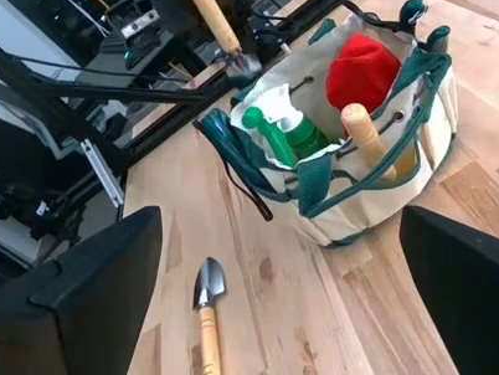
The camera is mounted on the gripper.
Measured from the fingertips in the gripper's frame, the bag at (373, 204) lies 9.1cm to the right, 10.4cm down and 20.4cm forward.
